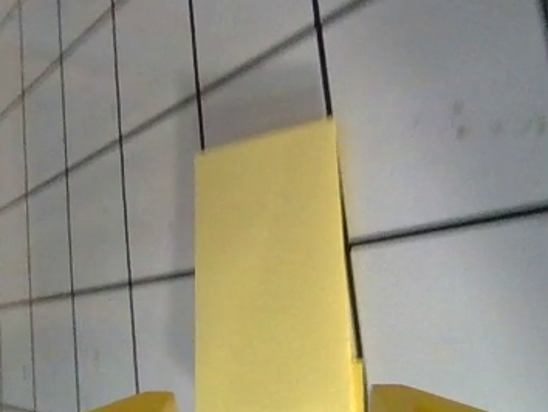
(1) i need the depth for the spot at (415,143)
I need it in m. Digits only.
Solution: 0.235
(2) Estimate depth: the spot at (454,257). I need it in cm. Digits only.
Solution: 22.2
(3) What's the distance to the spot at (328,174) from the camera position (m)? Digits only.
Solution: 0.268
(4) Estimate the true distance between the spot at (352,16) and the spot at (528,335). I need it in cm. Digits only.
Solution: 14.6
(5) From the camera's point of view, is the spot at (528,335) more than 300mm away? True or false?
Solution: False.
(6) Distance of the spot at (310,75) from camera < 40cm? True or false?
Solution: True.
